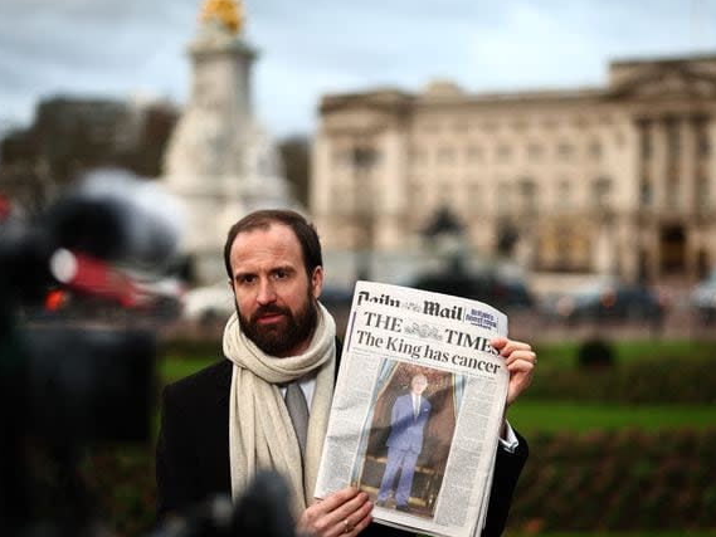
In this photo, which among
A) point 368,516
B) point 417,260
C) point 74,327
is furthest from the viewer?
point 417,260

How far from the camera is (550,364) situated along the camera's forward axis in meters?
19.4

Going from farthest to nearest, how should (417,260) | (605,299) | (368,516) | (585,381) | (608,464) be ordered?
(417,260) > (605,299) > (585,381) > (608,464) > (368,516)

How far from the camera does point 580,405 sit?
1540cm

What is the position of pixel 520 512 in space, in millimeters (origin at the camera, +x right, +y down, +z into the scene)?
(1151, 1731, 8629)

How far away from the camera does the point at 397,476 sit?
2.57 m

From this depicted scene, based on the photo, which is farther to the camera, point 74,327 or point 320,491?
point 320,491

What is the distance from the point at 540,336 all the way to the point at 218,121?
585 inches

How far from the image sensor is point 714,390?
15.8 metres

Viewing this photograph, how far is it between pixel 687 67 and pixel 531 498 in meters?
74.4

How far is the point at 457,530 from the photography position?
2548 millimetres

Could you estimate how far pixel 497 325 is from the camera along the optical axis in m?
2.64

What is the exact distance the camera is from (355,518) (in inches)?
99.4

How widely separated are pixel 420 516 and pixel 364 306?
0.46 meters

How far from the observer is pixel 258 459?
273cm

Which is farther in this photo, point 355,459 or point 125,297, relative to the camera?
point 355,459

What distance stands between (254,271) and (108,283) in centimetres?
127

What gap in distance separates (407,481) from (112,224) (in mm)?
1297

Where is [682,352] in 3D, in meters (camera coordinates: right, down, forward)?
(5.87, 1.53, 21.94)

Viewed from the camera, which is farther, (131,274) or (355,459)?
(355,459)

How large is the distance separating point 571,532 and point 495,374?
20.1ft

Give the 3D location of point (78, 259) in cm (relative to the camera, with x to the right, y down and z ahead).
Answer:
(-32, -1, 143)

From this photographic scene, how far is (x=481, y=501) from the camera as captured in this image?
2.55 m
